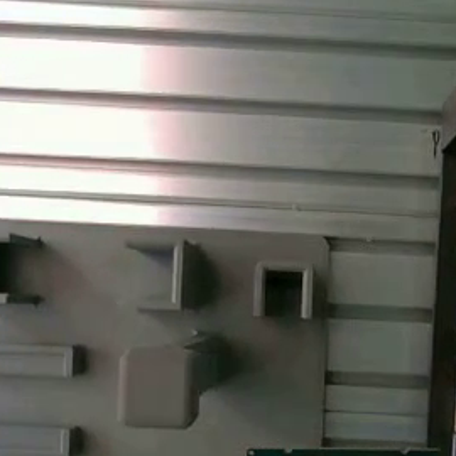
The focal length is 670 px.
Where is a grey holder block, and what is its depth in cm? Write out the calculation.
Location: (164, 379)
Edge pixels: (173, 345), (173, 428)
Size in pixels = 428 - 345 = 83 px
Real size: about 3.1 cm
Distance = focal length * real size / size in pixels = 670 * 3.1 / 83 = 25.0 cm
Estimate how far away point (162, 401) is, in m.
0.253
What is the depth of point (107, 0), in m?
0.406
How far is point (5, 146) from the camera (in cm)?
40.4
